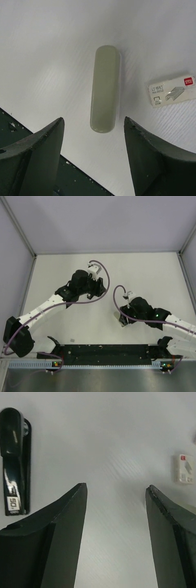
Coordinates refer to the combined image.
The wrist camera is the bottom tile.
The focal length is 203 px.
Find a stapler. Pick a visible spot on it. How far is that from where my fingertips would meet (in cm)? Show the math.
Where the fingertips would meet: pixel (115, 490), depth ≈ 14.9 cm
Stapler: pixel (14, 464), depth ≈ 26.3 cm
Forward = object depth - fingertip depth = 26.3 - 14.9 = 11.4 cm
Right of the fingertips ≈ -13.2 cm
Down from the fingertips ≈ -1.9 cm
Distance = sqrt(forward^2 + right^2 + down^2) = sqrt(11.4^2 + (-13.2)^2 + (-1.9)^2) = 17.5 cm
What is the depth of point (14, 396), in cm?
33.0
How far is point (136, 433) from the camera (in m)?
0.372
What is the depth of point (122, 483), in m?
0.349
